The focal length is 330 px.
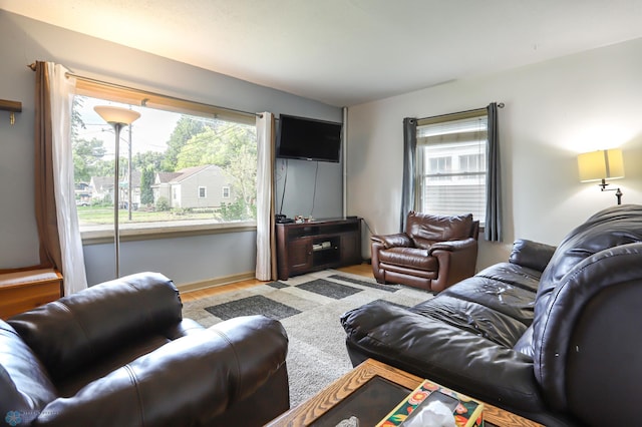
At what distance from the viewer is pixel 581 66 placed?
11.1ft

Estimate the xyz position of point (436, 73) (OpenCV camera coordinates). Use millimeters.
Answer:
(1408, -1701, 3951)

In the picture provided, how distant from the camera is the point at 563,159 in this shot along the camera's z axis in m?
3.51

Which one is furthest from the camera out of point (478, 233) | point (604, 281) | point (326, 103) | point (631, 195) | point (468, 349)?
point (326, 103)

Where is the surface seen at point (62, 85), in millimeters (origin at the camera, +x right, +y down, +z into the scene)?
(-2182, -1080, 2746)

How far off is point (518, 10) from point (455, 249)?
7.13 feet

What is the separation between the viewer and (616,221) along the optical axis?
51.3 inches

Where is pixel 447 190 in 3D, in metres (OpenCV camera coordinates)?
(1.73, -0.31, 4.43)

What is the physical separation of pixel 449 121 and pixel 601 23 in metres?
1.72

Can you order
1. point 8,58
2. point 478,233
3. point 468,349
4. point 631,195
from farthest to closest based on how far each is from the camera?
point 478,233, point 631,195, point 8,58, point 468,349

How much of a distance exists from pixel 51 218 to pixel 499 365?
10.8 ft

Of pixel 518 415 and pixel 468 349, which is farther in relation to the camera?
pixel 468 349

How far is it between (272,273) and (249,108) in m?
2.13

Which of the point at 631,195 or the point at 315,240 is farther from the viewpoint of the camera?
the point at 315,240

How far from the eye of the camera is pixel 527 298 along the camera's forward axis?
6.31 feet

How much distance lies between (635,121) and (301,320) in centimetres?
368

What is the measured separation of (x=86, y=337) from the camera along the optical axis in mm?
1203

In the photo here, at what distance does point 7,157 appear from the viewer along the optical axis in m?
2.63

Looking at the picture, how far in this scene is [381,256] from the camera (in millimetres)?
3924

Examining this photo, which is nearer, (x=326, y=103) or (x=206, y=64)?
(x=206, y=64)

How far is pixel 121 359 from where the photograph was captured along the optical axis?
122cm

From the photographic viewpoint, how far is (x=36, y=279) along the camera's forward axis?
2275mm

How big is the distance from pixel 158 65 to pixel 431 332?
3689 millimetres
